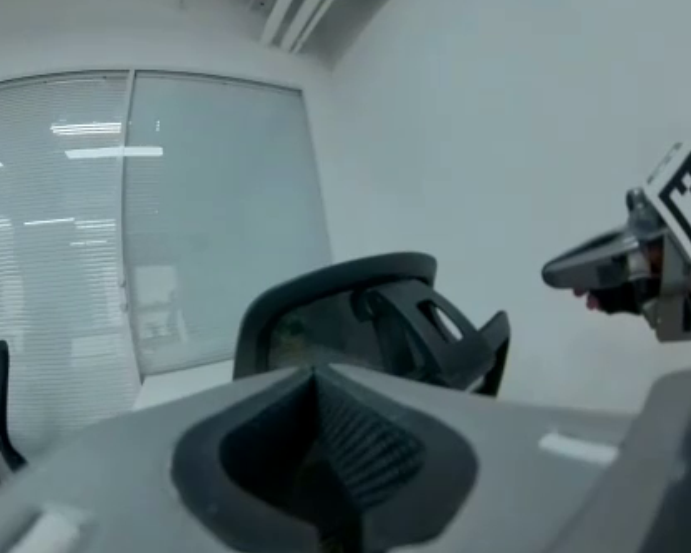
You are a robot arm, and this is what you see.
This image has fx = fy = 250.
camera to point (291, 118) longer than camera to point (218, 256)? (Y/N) Y.
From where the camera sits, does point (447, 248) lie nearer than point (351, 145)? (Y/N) Y.
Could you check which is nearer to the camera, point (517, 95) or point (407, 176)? Point (517, 95).
